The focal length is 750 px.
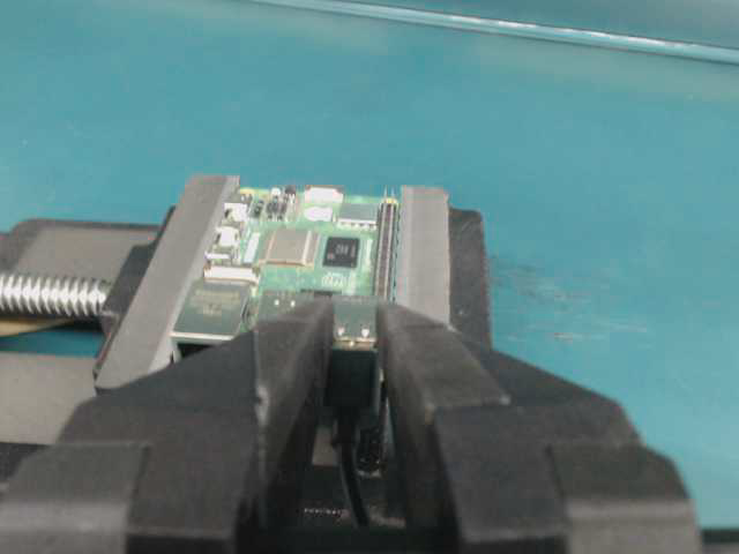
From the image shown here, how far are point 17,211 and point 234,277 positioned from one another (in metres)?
0.181

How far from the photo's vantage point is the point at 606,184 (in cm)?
38.5

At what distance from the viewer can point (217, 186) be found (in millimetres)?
264

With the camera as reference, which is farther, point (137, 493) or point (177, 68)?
point (177, 68)

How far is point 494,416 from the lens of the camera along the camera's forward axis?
9.1cm

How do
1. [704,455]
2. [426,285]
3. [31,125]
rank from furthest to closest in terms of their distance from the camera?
[31,125] > [704,455] > [426,285]

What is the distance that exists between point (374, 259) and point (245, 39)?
331 millimetres

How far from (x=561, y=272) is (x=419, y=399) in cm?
23.5

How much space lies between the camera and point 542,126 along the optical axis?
1.410 feet

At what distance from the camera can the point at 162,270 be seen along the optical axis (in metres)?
0.228

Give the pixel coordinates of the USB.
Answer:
[355, 327]

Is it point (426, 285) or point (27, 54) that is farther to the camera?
point (27, 54)

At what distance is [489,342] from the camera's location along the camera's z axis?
0.117 meters

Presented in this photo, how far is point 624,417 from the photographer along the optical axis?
0.084 meters

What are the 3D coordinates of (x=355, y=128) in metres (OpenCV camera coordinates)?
(-0.006, -0.089, 0.422)

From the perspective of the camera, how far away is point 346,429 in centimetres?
16.6

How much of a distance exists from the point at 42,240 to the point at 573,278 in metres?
0.216

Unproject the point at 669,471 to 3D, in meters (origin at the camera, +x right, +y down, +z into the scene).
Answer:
(0.032, 0.019, 0.078)

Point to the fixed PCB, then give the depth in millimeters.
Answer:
(303, 260), 233 millimeters
